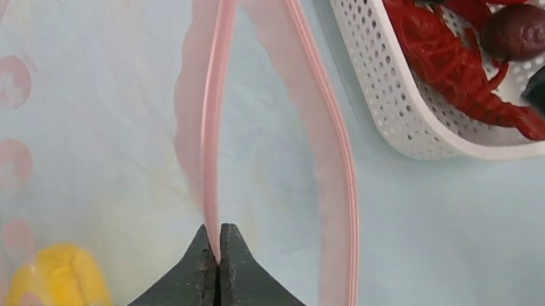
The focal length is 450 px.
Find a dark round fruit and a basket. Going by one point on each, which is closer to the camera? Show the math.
Dark round fruit: pixel (518, 32), depth ≈ 42.7 cm
Basket: pixel (422, 127), depth ≈ 35.9 cm
Compare the depths: 35.9 < 42.7
Closer: basket
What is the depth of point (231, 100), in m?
0.39
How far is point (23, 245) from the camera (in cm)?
31.4
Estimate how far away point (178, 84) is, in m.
0.38
